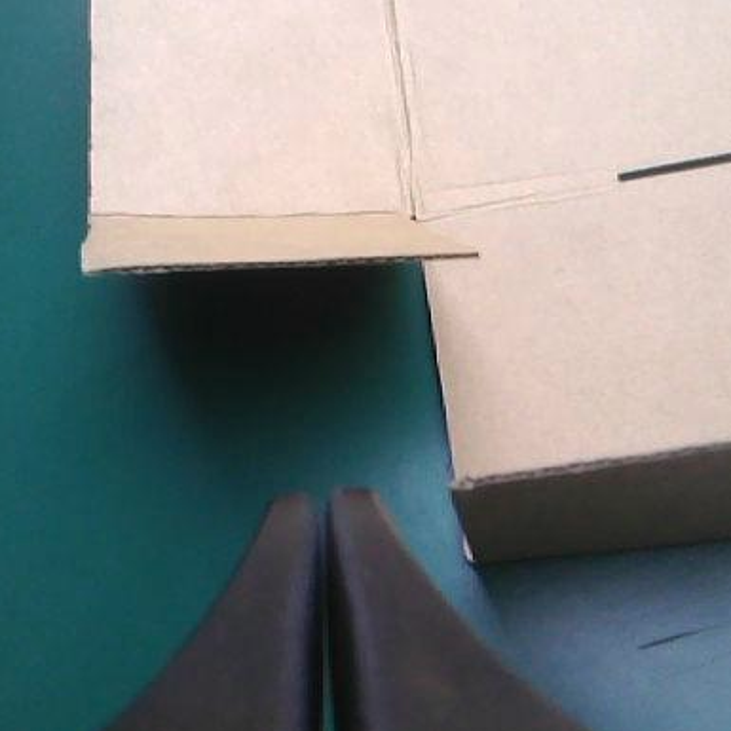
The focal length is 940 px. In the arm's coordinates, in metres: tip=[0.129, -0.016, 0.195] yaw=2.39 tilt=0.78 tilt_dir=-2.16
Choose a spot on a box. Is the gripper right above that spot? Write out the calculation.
Box: pixel (654, 111)
Going straight down, the gripper lands at: (403, 638)
Gap right in the image ≈ 0.083 m
Gap up in the image ≈ 0.145 m
Image right, in the arm's axes = (cos(yaw), sin(yaw)) = (cos(2.39), sin(2.39)) = (-0.731, 0.683)
Image up, in the arm's axes = (-sin(yaw), cos(yaw)) = (-0.683, -0.731)
Move = gap right × image right + gap up × image up = 0.083 × (-0.731, 0.683) + 0.145 × (-0.683, -0.731) = (-0.160, -0.049) m
New position = tip + move = (0.129, -0.016) + (-0.160, -0.049) = (-0.031, -0.065) m
Length of the move = √((-0.160)² + (-0.049)²) = 0.167 m
Lined up (within 0.02 m)? 0.167 ≥ 0.02, so no
